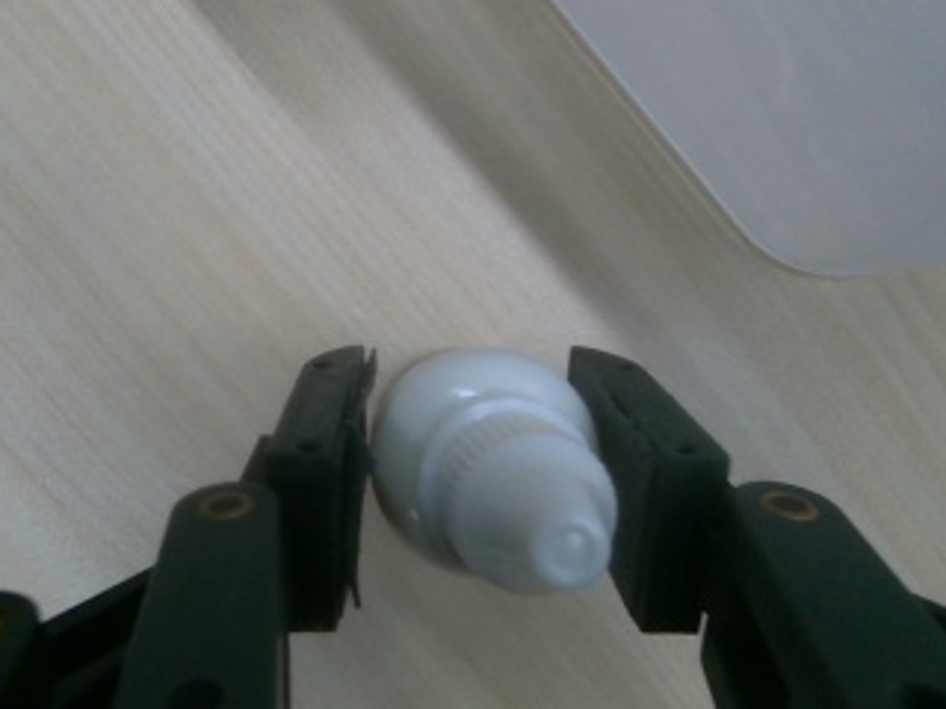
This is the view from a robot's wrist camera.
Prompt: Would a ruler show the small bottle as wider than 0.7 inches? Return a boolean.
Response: True

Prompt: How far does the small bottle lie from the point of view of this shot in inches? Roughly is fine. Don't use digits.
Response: Three inches

